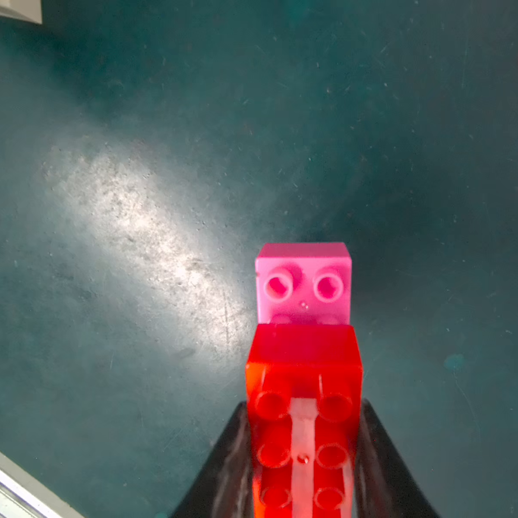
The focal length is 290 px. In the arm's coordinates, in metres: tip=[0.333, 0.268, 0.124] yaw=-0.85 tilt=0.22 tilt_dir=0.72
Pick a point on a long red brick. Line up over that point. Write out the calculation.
Long red brick: pixel (302, 360)
Where the gripper would land: (296, 420)
Offset right in the image ≈ 0.002 m
Offset up in the image ≈ 0.025 m
Image right, in the arm's axes = (cos(yaw), sin(yaw)) = (cos(-0.85), sin(-0.85)) = (0.660, -0.751)
Image up, in the arm's axes = (-sin(yaw), cos(yaw)) = (0.751, 0.660)
Move = offset right * image right + offset up * image up = 0.002 * (0.660, -0.751) + 0.025 * (0.751, 0.660) = (0.020, 0.015) m
Goal = tip + move = (0.333, 0.268) + (0.020, 0.015) = (0.353, 0.283) m
Distance to move = sqrt(0.020^2 + 0.015^2) = 0.025 m
Lined up to begin with (within 0.02 m)? 0.025 >= 0.02, so no
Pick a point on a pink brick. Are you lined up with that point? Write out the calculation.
Pink brick: pixel (302, 280)
Where the gripper would land: (296, 420)
Offset right in the image ≈ 0.002 m
Offset up in the image ≈ 0.040 m
Image right, in the arm's axes = (cos(yaw), sin(yaw)) = (cos(-0.85), sin(-0.85)) = (0.660, -0.751)
Image up, in the arm's axes = (-sin(yaw), cos(yaw)) = (0.751, 0.660)
Move = offset right * image right + offset up * image up = 0.002 * (0.660, -0.751) + 0.040 * (0.751, 0.660) = (0.031, 0.025) m
Goal = tip + move = (0.333, 0.268) + (0.031, 0.025) = (0.364, 0.293) m
Distance to move = sqrt(0.031^2 + 0.025^2) = 0.040 m
Lined up (within 0.02 m)? 0.040 >= 0.02, so no
